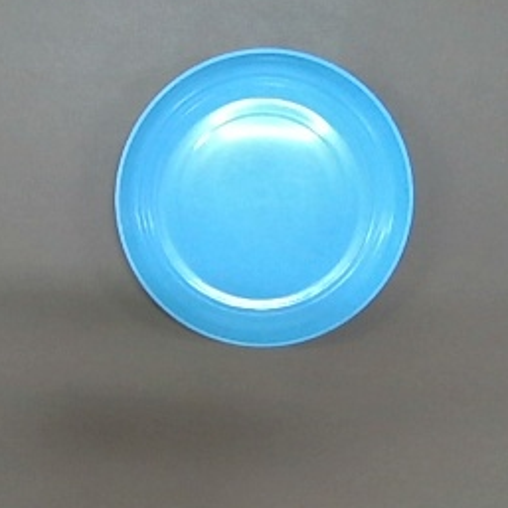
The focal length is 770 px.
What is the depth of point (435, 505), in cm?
57.7
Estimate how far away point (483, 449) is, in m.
0.568
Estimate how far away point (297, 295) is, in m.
0.538
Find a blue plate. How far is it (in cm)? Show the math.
Pixel: (263, 180)
Edge pixels: (117, 197), (412, 197)
Span in the image = 412 - 117 = 295 px
Actual span: about 19.6 cm
Distance from the camera = focal length * actual span / span in the image = 770 * 19.6 / 295 = 51.2 cm
